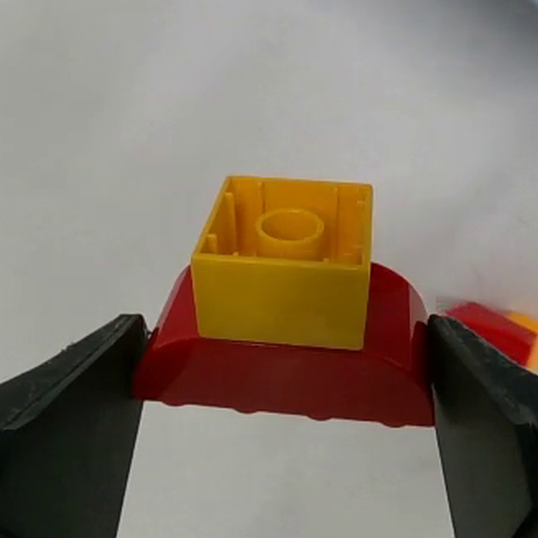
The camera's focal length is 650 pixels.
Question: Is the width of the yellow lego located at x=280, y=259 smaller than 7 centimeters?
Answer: yes

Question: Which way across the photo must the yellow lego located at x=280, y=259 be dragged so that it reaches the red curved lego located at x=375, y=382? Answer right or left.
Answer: right

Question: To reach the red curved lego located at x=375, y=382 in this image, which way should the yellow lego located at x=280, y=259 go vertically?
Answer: down

